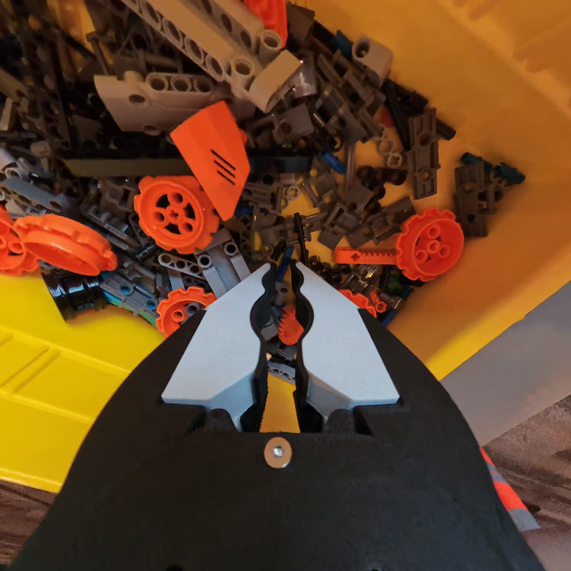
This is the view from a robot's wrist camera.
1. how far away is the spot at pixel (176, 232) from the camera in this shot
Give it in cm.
12.5 cm
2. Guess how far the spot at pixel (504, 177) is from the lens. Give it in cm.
11.9 cm
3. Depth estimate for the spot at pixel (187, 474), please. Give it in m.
0.047 m
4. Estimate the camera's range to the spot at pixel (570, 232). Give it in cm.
9.7 cm
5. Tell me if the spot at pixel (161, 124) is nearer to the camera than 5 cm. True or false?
false
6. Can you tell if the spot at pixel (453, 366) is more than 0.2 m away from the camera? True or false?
false
